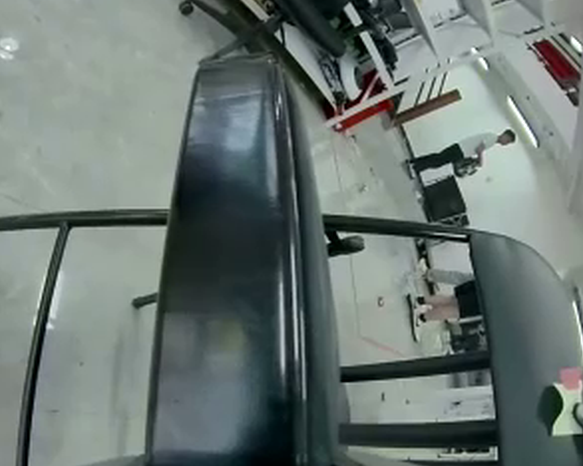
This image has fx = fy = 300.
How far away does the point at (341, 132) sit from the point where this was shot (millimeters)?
2829
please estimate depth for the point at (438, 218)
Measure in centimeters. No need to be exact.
502
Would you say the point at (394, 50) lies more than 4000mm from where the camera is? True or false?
false
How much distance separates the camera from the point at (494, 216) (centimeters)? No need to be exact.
498
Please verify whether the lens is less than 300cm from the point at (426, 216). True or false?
false
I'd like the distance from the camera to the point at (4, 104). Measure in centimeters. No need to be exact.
51
